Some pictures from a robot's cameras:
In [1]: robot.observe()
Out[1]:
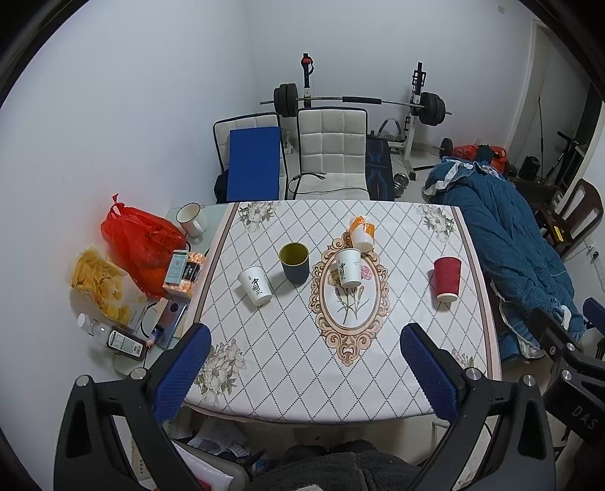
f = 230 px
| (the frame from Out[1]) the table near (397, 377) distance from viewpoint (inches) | 17.8 |
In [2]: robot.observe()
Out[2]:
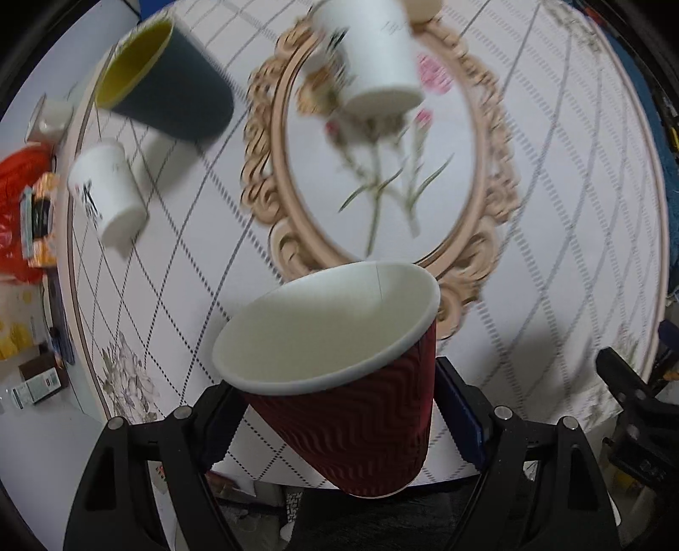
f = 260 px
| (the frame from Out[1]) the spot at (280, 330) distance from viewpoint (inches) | 21.5 |
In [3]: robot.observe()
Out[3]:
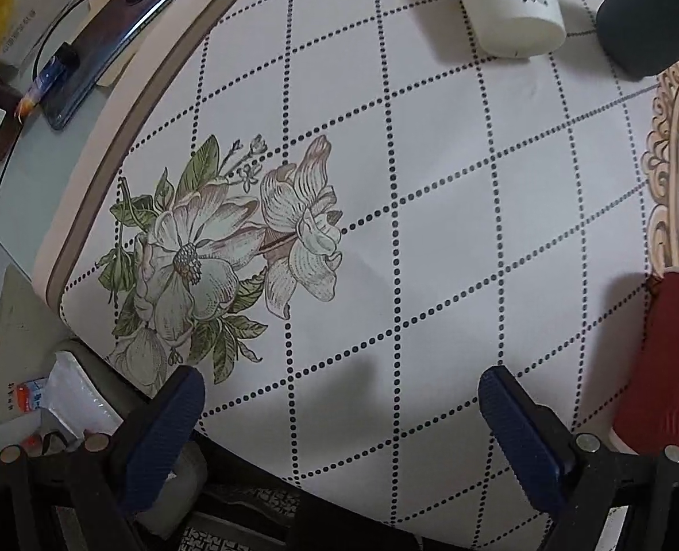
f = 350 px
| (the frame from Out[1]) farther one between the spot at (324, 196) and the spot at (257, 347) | spot at (324, 196) |
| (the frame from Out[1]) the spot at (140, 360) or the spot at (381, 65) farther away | spot at (381, 65) |
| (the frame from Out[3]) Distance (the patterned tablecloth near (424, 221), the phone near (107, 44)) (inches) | 10.4 |
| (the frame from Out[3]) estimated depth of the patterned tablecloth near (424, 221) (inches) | 6.7 |
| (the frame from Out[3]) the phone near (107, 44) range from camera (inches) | 7.1 |
